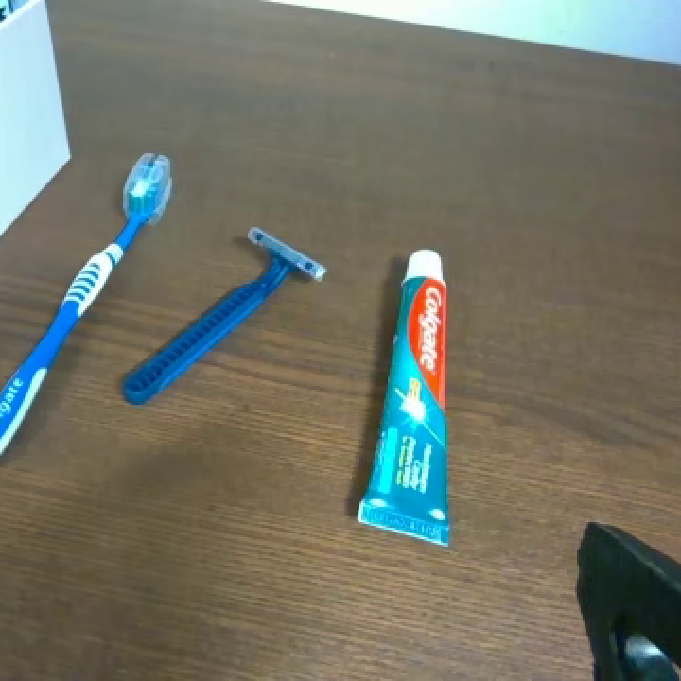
How far apart sideways are the gripper tips and the blue toothbrush at 148,186, and in what direction in centimetres?
left: 5.8
Say which of the blue razor at 156,375 and the toothpaste tube at 403,507 is closer to the gripper's fingertips.
toothpaste tube
find the forward offset of the blue toothbrush at 148,186 from the fingertips along the tool axis
Use centimetres. Just the number.
25.9
